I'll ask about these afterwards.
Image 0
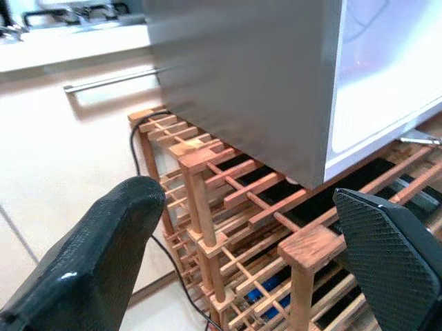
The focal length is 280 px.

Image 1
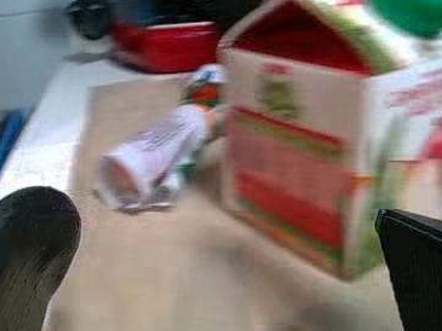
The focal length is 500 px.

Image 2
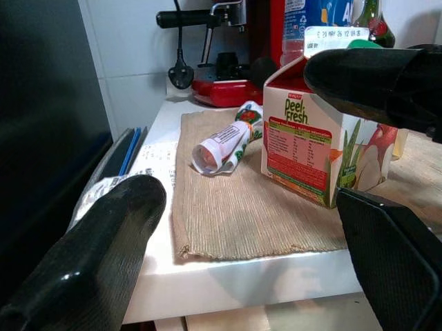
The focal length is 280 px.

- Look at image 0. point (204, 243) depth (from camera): 52.8 cm
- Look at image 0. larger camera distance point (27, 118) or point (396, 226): point (27, 118)
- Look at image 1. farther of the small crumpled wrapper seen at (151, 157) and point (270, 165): the small crumpled wrapper seen at (151, 157)
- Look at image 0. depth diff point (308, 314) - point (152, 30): -18.4 cm
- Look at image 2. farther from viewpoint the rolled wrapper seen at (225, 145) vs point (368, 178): the rolled wrapper seen at (225, 145)
